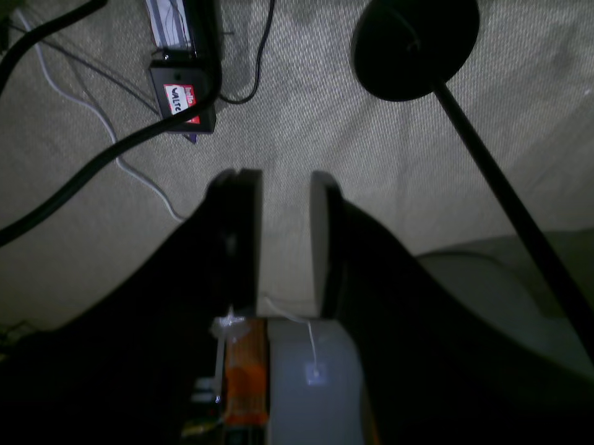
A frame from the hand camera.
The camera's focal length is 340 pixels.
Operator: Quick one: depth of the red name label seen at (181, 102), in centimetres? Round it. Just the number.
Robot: 61
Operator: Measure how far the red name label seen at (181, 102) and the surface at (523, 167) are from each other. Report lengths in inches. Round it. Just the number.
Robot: 32
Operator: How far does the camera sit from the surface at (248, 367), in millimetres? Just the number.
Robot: 1470
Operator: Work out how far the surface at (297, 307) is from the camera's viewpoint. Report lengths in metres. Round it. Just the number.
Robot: 1.40
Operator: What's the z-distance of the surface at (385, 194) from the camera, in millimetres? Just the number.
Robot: 929
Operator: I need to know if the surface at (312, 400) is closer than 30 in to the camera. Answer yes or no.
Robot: No
